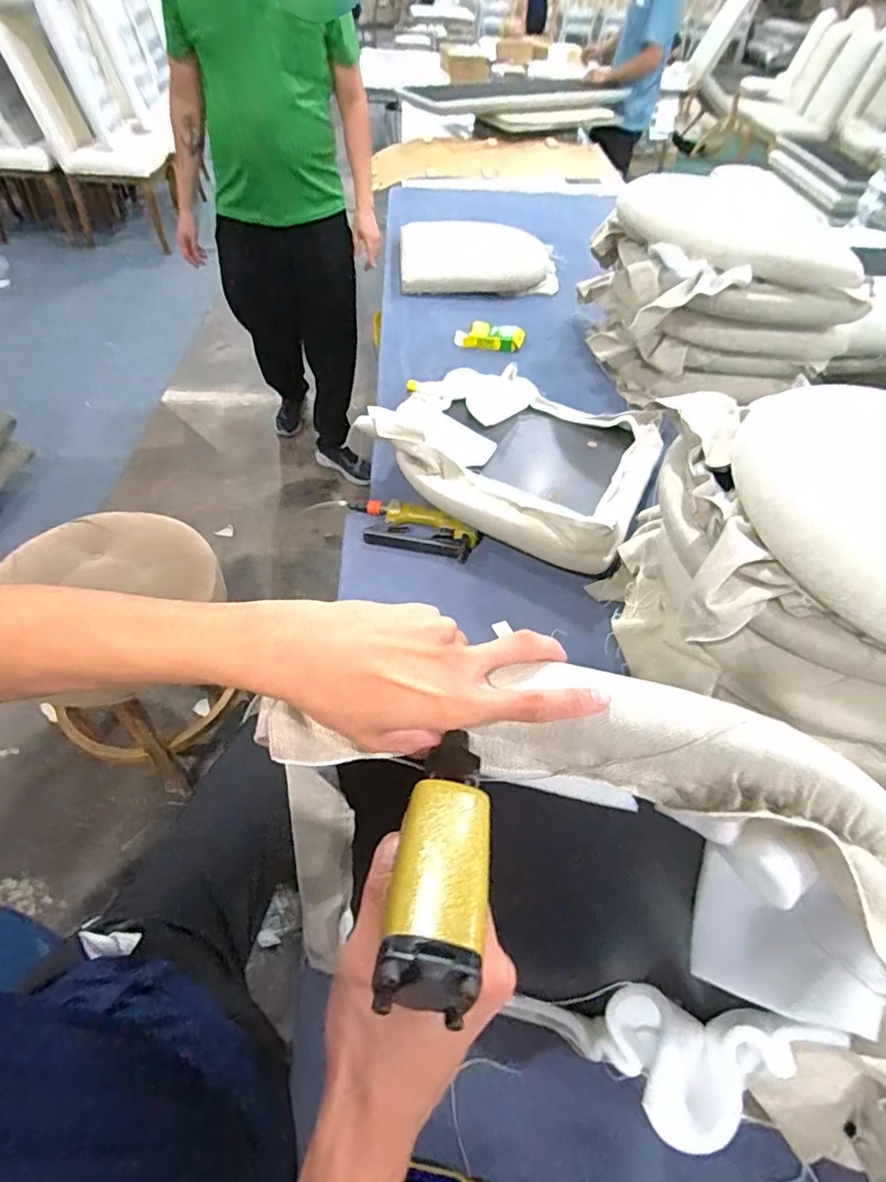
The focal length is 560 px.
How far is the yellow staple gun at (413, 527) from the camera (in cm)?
99.6
